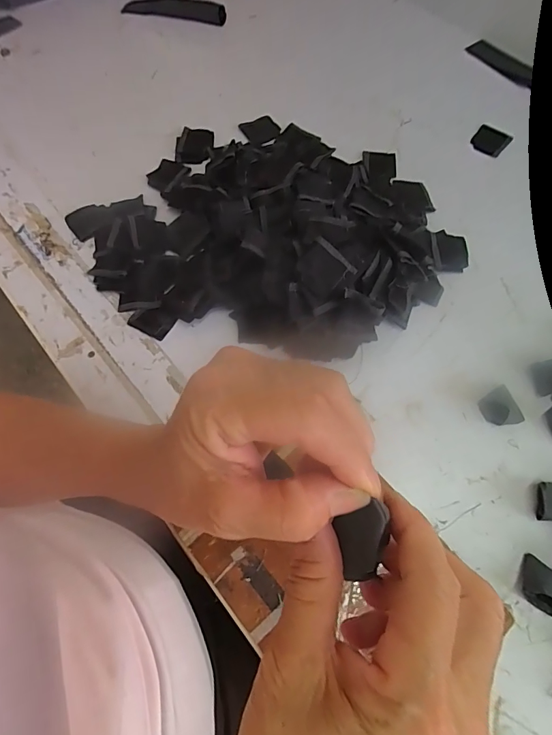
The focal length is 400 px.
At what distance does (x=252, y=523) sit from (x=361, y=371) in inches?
12.59

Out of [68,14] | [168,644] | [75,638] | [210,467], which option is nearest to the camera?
[210,467]

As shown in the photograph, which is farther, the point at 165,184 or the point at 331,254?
the point at 165,184

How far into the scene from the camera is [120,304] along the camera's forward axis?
46.5 cm

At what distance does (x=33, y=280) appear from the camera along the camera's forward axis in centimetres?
48.5

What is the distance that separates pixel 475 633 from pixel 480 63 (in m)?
0.863

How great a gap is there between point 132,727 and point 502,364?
45.4 cm

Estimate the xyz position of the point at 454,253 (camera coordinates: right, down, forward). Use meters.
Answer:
(0.226, -0.144, 0.501)

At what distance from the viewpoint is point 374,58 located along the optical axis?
2.732ft

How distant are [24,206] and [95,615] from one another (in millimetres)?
523

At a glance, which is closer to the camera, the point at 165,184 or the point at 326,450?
the point at 326,450

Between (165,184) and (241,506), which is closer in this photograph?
(241,506)

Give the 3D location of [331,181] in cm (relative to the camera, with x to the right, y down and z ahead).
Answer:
(7.1, -23.8, 50.6)

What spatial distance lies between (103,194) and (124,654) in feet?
1.742

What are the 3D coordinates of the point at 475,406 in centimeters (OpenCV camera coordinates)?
(21.4, 4.2, 42.6)

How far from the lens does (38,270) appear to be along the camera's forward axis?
0.493 meters

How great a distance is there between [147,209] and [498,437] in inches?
19.73

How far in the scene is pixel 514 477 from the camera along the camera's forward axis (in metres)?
0.393

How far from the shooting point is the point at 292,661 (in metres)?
0.131

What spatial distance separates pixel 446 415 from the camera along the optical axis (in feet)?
1.385

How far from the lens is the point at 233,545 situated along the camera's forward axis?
14.00 inches

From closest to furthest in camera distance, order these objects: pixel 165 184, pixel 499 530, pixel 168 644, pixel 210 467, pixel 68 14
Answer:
pixel 210 467, pixel 168 644, pixel 499 530, pixel 165 184, pixel 68 14

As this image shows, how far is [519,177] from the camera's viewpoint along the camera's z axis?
1.841 feet
